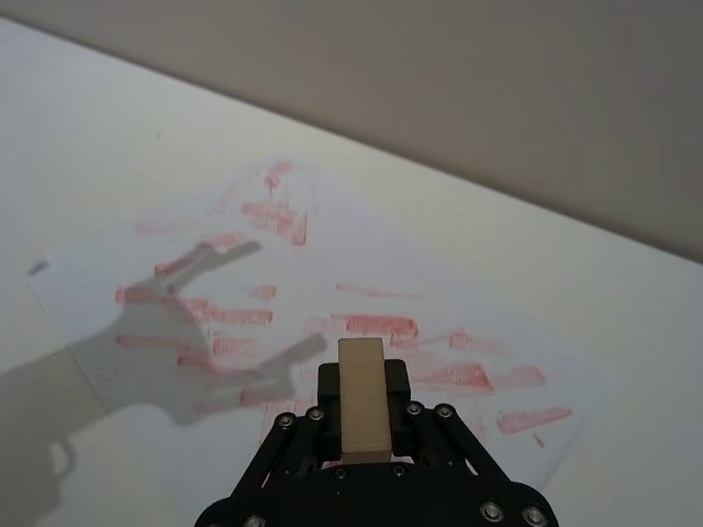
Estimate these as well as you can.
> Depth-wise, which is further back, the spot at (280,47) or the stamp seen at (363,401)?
spot at (280,47)
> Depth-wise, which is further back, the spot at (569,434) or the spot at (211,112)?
spot at (211,112)
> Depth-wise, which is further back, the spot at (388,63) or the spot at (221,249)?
spot at (388,63)
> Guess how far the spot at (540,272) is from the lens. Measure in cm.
29.7
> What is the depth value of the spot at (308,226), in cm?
30.7
